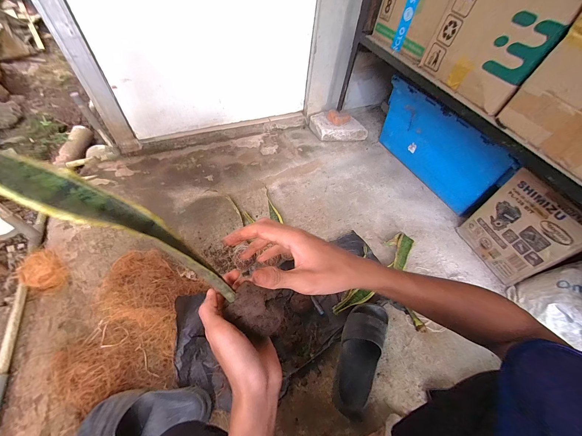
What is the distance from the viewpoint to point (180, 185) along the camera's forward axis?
101.2cm

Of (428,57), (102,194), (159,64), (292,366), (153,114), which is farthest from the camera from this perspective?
(153,114)

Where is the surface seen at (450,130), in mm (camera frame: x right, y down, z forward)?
(576, -316, 884)

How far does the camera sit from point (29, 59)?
5.151ft

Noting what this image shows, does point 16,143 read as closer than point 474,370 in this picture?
No

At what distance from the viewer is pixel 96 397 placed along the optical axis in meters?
0.563

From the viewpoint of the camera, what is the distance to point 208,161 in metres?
1.103

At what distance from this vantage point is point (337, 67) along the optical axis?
1161 millimetres

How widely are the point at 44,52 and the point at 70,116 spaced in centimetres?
74.2

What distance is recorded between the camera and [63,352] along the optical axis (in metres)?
0.619

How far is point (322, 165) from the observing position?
3.740 feet

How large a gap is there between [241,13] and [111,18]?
0.437m

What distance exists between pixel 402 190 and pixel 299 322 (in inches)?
28.10

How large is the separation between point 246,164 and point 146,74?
484 millimetres

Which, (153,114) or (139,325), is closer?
(139,325)

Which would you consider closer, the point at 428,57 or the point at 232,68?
the point at 428,57

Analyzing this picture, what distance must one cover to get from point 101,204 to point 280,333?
0.593 meters

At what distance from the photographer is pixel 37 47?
1.649 metres

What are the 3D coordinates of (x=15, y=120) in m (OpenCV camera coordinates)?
(-1.332, -0.470, 1.185)

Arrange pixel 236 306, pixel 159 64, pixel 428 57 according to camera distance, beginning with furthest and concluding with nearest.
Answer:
pixel 159 64 > pixel 428 57 > pixel 236 306

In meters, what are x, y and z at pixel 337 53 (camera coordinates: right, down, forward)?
(0.210, -0.745, 1.105)

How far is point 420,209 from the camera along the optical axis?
99.1 centimetres

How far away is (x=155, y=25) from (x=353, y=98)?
993 millimetres
